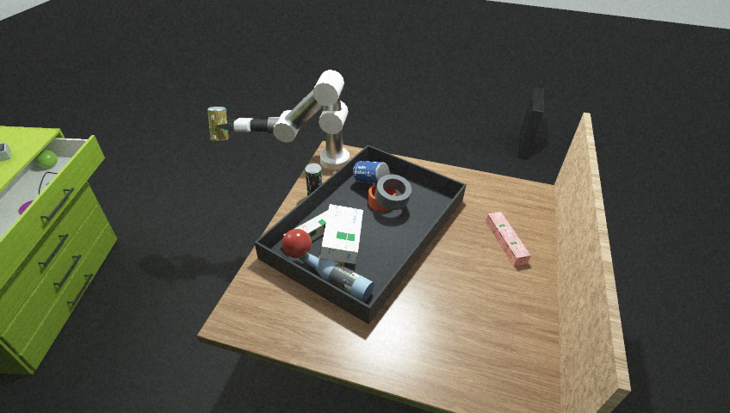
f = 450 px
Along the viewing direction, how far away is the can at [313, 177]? 4.8 feet
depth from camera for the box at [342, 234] 4.2 feet
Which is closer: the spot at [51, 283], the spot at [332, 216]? the spot at [332, 216]
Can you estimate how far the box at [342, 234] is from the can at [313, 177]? 0.9 feet
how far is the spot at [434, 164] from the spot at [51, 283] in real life 5.4 feet
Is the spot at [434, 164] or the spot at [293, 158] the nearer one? the spot at [434, 164]
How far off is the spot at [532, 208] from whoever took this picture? 5.0 feet
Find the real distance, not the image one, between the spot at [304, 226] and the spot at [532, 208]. 2.6 feet
